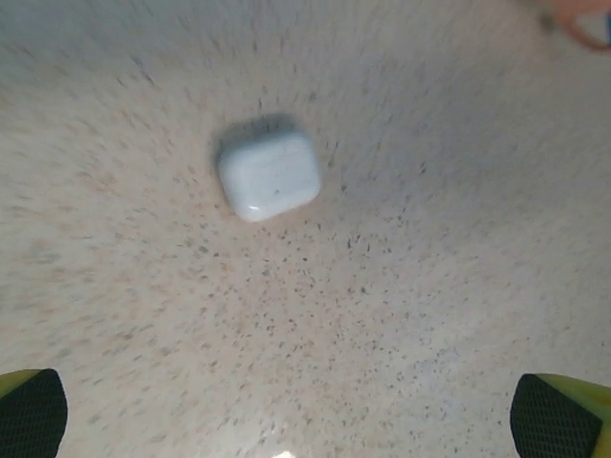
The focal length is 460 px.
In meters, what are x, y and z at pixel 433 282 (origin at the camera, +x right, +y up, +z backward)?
(0.092, -0.039, -0.339)

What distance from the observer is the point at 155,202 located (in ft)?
0.777

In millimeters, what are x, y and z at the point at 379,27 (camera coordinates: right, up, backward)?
(52, 143, -328)

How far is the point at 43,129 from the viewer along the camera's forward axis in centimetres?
21.1

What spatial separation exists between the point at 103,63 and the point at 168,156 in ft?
0.185

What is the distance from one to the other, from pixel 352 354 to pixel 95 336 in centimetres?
15.6

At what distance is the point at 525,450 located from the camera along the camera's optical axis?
95 mm

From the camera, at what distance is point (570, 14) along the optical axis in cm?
40.3

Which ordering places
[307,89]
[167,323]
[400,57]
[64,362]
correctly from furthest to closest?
1. [400,57]
2. [307,89]
3. [167,323]
4. [64,362]

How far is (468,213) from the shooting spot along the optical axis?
0.363 metres

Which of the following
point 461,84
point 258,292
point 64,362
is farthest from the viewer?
point 461,84

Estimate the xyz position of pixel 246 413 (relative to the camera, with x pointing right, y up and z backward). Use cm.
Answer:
(-3.3, -10.3, -25.6)

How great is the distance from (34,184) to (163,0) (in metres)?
0.121

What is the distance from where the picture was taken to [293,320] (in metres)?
0.275

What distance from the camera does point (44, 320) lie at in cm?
20.6

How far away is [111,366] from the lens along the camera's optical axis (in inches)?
8.68

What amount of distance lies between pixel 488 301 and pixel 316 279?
6.35 inches

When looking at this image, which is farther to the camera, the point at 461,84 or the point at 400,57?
the point at 461,84

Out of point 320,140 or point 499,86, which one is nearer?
point 320,140

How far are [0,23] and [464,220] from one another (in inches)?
12.57

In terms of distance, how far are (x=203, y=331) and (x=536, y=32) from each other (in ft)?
1.314

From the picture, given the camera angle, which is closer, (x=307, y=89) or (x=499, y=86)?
(x=307, y=89)

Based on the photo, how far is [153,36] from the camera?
24.2cm
